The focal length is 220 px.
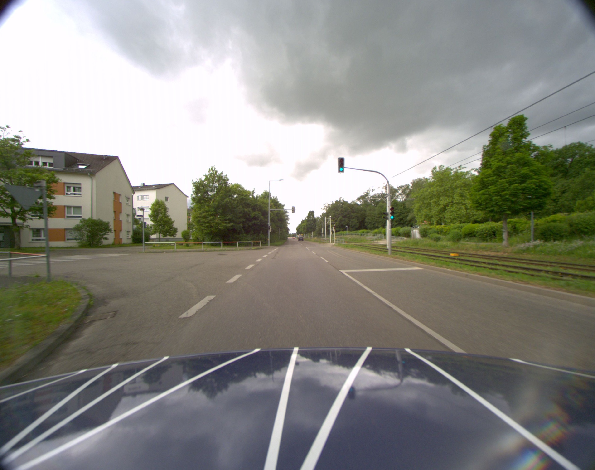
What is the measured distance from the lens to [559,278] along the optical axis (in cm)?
818

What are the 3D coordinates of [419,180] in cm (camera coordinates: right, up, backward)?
(3677, 1636, -6567)

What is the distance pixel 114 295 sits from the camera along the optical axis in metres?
6.59

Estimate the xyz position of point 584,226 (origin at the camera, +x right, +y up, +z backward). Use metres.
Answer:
(20.35, 0.56, -15.50)

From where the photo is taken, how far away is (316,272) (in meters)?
9.66

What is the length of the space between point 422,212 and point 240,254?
55.4m

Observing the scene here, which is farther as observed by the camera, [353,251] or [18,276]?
[353,251]

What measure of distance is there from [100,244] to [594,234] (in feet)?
149

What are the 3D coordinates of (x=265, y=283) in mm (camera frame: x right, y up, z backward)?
(-1147, -1738, -7736)

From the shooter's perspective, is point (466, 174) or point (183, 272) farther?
point (466, 174)

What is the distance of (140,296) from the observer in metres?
6.44

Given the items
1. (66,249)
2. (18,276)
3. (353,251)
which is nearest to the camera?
(18,276)

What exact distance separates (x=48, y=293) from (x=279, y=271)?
7592 millimetres

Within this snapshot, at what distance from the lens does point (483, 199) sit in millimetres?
16159

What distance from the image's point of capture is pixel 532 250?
14179 millimetres

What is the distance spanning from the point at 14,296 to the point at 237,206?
30116mm

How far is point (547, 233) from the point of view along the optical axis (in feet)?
56.1

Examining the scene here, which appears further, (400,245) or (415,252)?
(400,245)

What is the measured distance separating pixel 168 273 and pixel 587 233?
2705cm

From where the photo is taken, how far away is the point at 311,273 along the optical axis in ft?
30.5

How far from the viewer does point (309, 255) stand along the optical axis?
1753 cm

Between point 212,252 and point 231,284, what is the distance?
51.7 feet

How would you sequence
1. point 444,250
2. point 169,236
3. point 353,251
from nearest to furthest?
point 353,251, point 444,250, point 169,236
